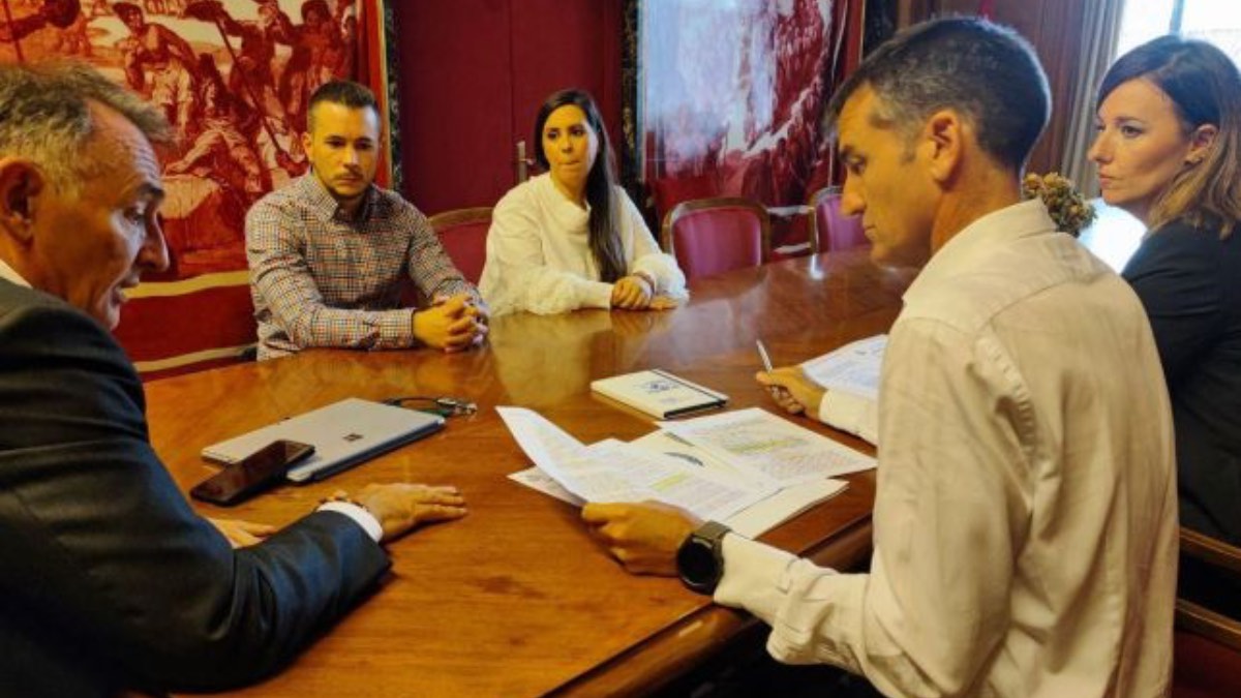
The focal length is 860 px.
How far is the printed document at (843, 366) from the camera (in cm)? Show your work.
Opposite edges: (799, 366), (881, 366)
Real span across the line of sight ≈ 16.4 cm
Span in the image = 881 − 799 = 82 px
Distance from the camera = focal length × real span / span in the image = 860 × 16.4 / 82 = 172.0 cm
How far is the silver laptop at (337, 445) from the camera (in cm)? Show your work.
Opposite edges: (202, 456), (445, 419)
Real span across the line of sight ≈ 38.0 cm
Span in the image = √((445 − 202)² + (456 − 419)²) = 246 px
Distance from the camera = focal length × real span / span in the image = 860 × 38.0 / 246 = 132.8 cm
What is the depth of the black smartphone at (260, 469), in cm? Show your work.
Opposite edges: (198, 501), (311, 445)
Real span across the line of sight ≈ 17.2 cm
Span in the image = √((311 − 198)² + (501 − 445)²) = 126 px
Distance from the camera = focal length × real span / span in the image = 860 × 17.2 / 126 = 117.4 cm
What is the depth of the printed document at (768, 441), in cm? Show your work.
Opposite edges: (660, 425), (875, 464)
Real span across the line of sight ≈ 33.9 cm
Span in the image = √((875 − 660)² + (464 − 425)²) = 219 px
Distance from the camera = focal length × real span / span in the image = 860 × 33.9 / 219 = 133.1 cm
